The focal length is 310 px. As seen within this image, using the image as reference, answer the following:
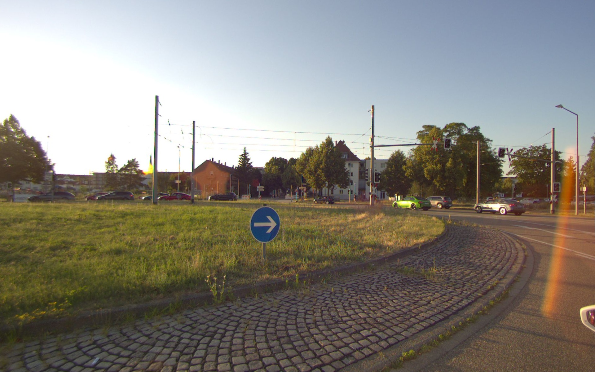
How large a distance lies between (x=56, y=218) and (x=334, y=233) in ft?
29.9

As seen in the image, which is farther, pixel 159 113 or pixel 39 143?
pixel 39 143

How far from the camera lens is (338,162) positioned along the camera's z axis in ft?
187

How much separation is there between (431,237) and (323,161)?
1883 inches

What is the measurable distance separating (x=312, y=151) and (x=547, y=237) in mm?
49531

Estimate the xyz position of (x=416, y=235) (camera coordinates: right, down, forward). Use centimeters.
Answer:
(338, 132, 885)

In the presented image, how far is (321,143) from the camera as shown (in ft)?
198

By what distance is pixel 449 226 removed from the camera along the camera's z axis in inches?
485

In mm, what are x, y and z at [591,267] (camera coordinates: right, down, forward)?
(5955, 1562, 6222)

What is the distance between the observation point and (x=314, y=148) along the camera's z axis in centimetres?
5867

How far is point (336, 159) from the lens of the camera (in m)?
56.9

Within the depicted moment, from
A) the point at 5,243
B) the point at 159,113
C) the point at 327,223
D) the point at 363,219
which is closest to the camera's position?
the point at 5,243

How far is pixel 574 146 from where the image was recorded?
99.3 feet

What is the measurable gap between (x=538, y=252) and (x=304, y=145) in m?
63.8

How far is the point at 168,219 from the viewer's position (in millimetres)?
10045

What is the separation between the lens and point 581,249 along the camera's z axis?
329 inches

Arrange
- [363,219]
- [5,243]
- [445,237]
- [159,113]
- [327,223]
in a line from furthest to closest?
[159,113] > [363,219] > [327,223] > [445,237] > [5,243]

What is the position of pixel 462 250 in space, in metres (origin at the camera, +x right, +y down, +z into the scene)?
(3.88, 1.43, 7.28)

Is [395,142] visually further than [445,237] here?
Yes

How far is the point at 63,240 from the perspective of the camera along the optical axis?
256 inches

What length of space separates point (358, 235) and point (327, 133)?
52.2 m

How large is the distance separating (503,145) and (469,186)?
35677mm

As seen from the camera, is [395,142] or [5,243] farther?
[395,142]
